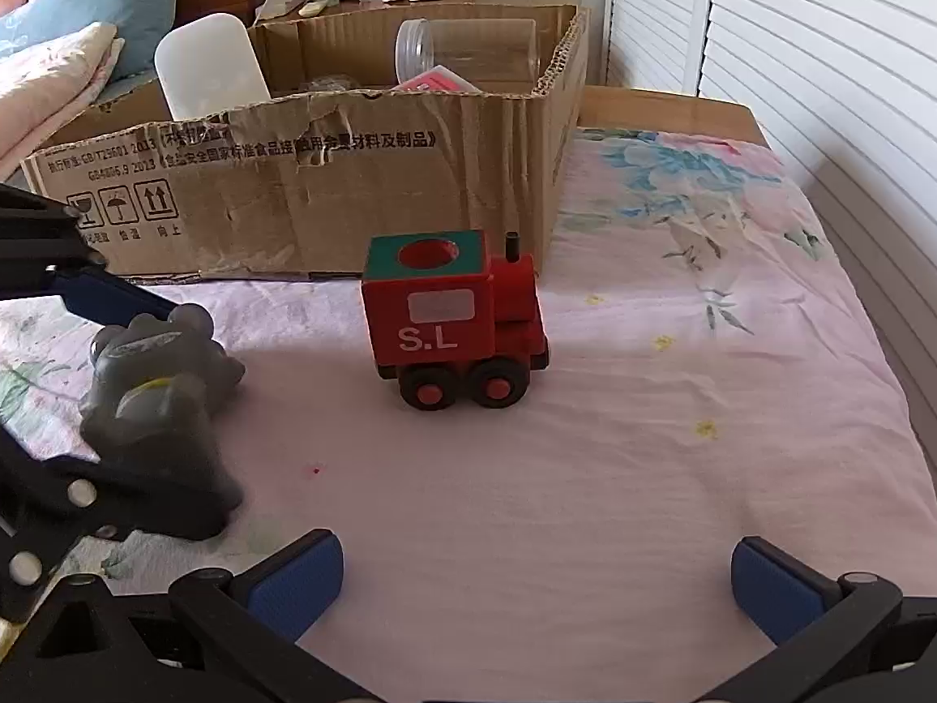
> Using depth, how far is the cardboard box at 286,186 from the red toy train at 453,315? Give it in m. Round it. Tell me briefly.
approx 0.10 metres
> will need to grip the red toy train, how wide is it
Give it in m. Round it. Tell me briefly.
I'd say 0.05 metres.
